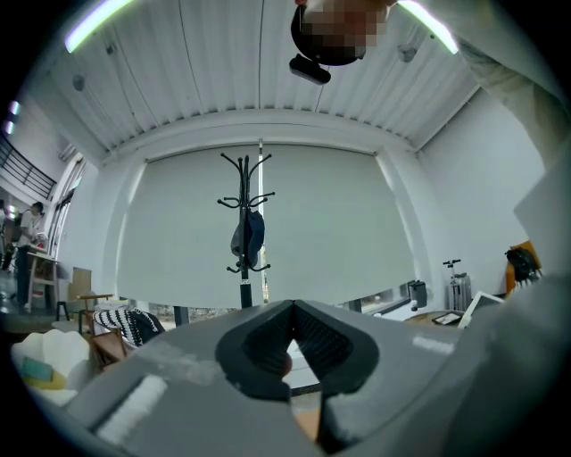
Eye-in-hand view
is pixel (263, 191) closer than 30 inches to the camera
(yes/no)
No.
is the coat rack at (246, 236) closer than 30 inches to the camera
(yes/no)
Yes.
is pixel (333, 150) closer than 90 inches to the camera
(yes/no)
Yes.
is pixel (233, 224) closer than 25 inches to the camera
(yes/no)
No.
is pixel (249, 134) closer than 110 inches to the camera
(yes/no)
Yes.
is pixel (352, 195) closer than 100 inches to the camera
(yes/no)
Yes.
